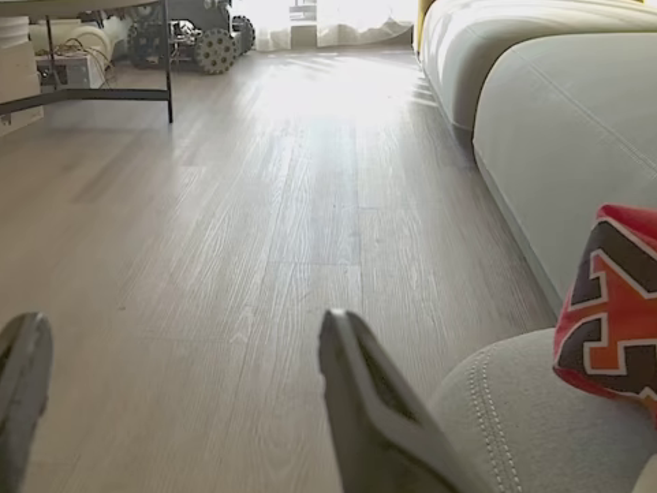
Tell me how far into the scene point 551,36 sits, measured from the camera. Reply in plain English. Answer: Point 551,36 is at a depth of 1.62 metres.
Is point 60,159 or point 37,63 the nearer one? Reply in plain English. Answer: Looking at point 60,159 and point 37,63, the camera sits closer to point 60,159.
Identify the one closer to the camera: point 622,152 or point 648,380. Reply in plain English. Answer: Measured from the camera, the closer of point 622,152 and point 648,380 is point 648,380.
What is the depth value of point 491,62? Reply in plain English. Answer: From where the picture was taken, point 491,62 is about 1.80 metres away.
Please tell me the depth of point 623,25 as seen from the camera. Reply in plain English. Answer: The camera is separated from point 623,25 by 1.73 metres.
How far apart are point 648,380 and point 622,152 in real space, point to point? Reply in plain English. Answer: distance from point 648,380 to point 622,152 is roughly 0.66 metres
